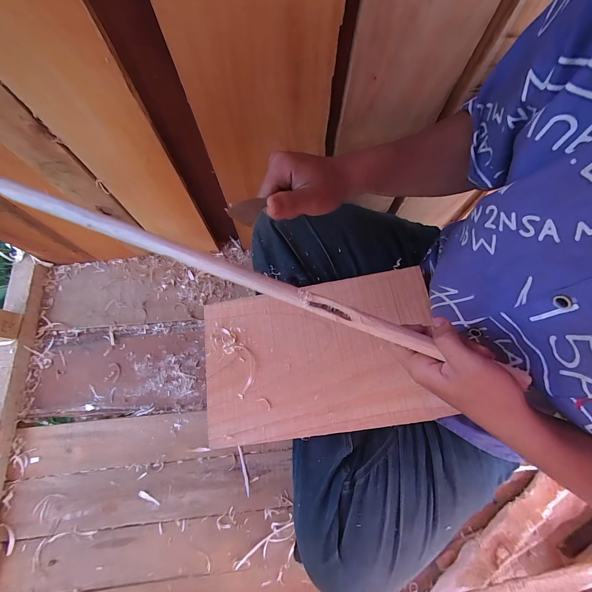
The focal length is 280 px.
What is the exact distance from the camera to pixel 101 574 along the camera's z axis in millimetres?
470

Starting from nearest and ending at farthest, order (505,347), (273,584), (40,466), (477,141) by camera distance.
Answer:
1. (505,347)
2. (477,141)
3. (273,584)
4. (40,466)

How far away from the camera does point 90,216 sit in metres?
0.253

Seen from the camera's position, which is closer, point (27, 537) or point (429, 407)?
point (429, 407)

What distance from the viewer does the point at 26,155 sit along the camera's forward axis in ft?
1.185

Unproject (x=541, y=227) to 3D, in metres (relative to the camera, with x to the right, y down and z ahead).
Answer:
(0.193, -0.054, 0.220)

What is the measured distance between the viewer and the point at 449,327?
244 millimetres

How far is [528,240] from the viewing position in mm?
233

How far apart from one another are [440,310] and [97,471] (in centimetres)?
64.9

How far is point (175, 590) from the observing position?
18.21 inches

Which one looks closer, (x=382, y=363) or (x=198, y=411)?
(x=382, y=363)

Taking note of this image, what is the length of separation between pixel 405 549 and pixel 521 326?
266 millimetres

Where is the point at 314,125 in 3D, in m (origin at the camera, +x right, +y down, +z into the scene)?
(0.024, -0.220, 0.366)

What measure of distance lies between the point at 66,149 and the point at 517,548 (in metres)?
0.909

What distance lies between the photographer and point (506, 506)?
48.8cm

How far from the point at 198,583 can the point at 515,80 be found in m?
0.810

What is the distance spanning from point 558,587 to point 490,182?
1.947 feet

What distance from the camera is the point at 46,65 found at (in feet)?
0.898

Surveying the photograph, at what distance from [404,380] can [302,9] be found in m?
0.395

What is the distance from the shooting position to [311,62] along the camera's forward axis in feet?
0.965

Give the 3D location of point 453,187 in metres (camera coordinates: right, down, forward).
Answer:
(0.204, -0.140, 0.364)

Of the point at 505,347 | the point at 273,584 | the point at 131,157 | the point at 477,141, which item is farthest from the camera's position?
the point at 273,584

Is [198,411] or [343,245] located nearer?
[343,245]
